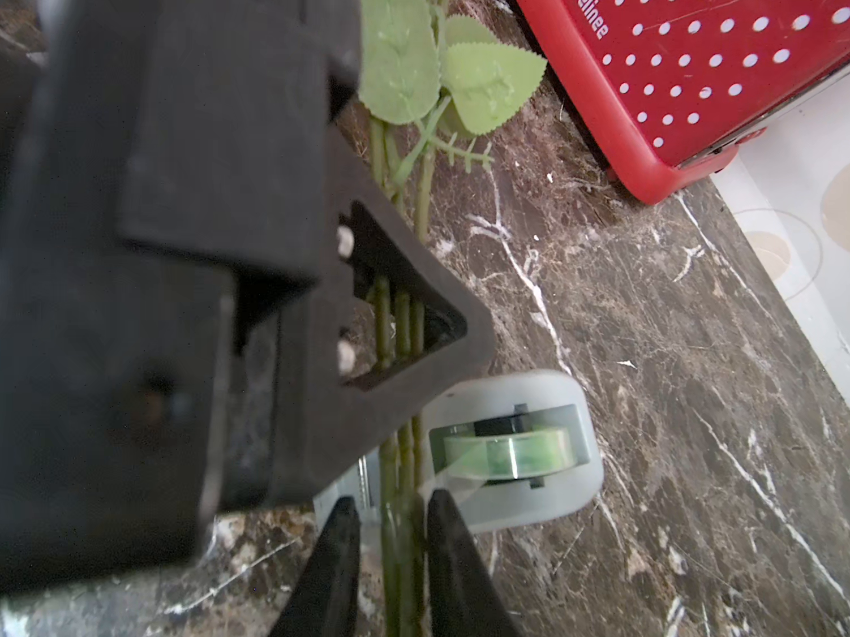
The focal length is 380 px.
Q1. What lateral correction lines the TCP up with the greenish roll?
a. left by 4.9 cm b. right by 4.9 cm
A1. b

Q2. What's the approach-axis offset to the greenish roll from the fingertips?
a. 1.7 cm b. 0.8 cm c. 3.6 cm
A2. c

